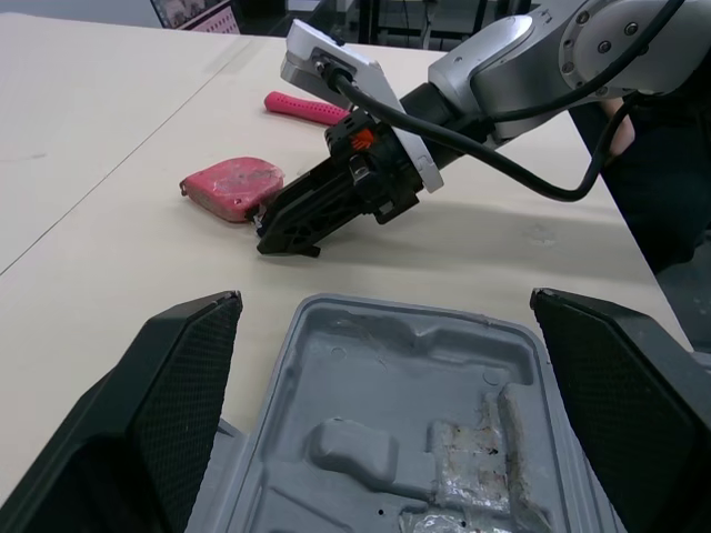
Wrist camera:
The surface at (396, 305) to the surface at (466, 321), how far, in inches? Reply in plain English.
The segment joining the surface at (396, 305) and the surface at (466, 321) has a length of 1.4in.
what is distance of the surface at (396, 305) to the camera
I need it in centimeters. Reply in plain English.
The camera is separated from the surface at (396, 305) by 21.9cm.
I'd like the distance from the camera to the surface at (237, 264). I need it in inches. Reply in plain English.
The estimated depth of the surface at (237, 264) from the camera is 11.3in.
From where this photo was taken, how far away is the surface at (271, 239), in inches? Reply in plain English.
The surface at (271, 239) lies at roughly 10.8in from the camera.
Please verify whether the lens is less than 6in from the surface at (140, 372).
yes
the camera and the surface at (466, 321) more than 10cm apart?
yes
